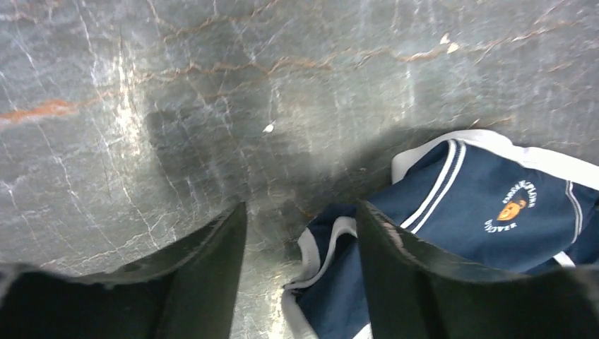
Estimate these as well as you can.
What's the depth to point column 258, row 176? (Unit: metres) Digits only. 0.153
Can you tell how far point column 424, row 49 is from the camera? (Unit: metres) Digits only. 0.162
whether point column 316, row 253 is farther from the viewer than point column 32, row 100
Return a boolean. true
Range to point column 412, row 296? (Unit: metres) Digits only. 0.073
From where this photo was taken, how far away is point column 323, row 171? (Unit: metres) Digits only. 0.164
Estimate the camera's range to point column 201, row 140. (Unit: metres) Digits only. 0.139
